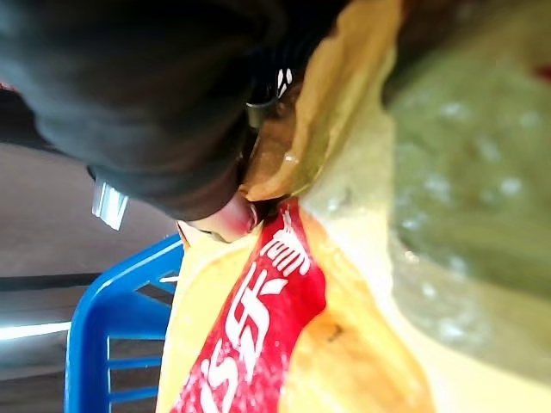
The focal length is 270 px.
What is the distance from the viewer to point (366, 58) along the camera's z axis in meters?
0.068

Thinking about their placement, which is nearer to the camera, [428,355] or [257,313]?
[428,355]

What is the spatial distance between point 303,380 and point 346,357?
0.040ft

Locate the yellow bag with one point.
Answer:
(284, 343)

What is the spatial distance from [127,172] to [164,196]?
1.1 centimetres

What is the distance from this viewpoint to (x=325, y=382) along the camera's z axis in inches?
2.36

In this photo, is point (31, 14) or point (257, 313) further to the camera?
point (257, 313)

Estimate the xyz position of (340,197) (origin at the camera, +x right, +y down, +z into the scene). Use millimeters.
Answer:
(20, -6, 71)

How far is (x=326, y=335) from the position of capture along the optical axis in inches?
2.57

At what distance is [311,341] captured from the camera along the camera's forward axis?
67 millimetres

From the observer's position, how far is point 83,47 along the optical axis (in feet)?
0.130

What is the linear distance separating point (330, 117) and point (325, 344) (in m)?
0.059

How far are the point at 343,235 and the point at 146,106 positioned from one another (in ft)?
0.169

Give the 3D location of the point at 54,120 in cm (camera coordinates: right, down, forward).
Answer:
(-3.8, -1.8, 5.0)

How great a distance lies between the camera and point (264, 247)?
0.089m

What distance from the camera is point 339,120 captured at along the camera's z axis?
0.245ft

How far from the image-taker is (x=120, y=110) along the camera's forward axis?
0.048 m
